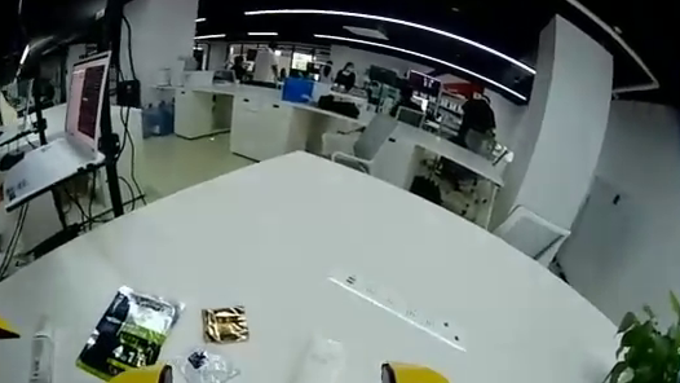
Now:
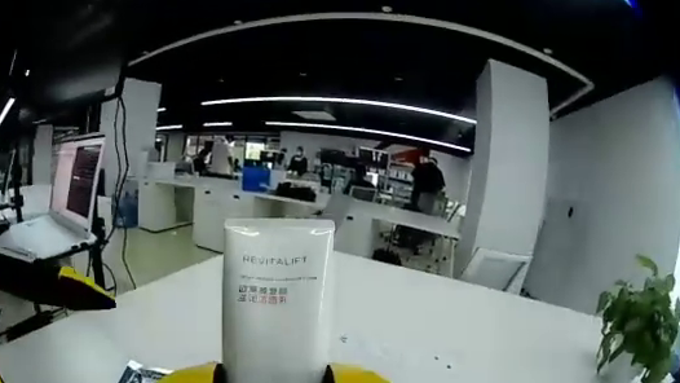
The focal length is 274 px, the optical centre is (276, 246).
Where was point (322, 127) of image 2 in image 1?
[374, 45]
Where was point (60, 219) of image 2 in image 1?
[72, 140]
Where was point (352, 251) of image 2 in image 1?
[388, 178]
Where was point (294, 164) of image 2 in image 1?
[341, 78]
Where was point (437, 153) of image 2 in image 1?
[491, 92]
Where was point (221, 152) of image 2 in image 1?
[266, 60]
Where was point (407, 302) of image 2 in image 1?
[432, 247]
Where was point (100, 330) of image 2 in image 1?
[100, 253]
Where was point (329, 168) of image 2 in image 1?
[377, 87]
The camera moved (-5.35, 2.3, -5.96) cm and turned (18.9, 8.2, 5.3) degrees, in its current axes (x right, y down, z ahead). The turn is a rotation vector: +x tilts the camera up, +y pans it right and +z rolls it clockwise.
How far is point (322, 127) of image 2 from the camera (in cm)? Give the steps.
Match in image 1: (374, 45)
Lens distortion: too large to triangulate
Depth: about 546.3 cm
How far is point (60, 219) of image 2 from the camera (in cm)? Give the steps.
Match in image 1: (72, 140)
Lens distortion: too large to triangulate
Depth: about 60.3 cm
